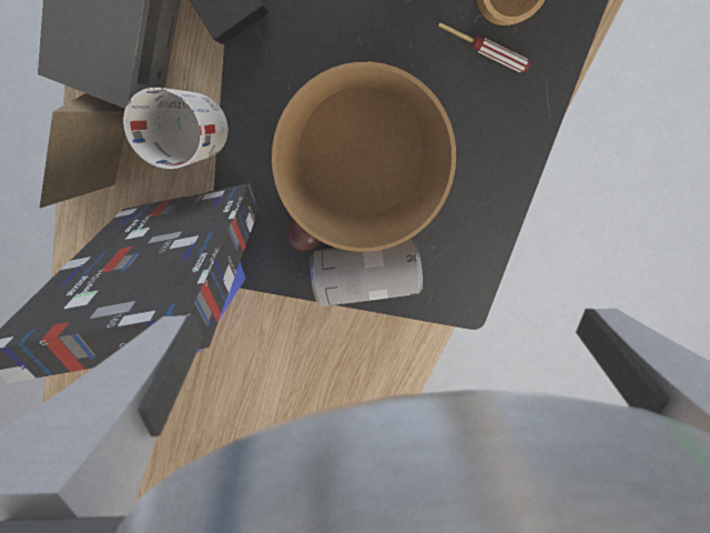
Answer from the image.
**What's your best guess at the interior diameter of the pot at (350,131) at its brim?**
~16 centimeters

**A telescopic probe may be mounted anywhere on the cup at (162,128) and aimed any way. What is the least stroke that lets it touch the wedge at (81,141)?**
~4 centimeters

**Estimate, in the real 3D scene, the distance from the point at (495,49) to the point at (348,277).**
~27 centimeters

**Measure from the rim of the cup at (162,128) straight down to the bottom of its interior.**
~8 centimeters

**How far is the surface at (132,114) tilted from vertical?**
~0°

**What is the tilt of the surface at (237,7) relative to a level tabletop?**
~0°

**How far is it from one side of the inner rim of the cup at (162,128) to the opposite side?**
~7 centimeters

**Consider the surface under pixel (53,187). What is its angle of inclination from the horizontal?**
~90°

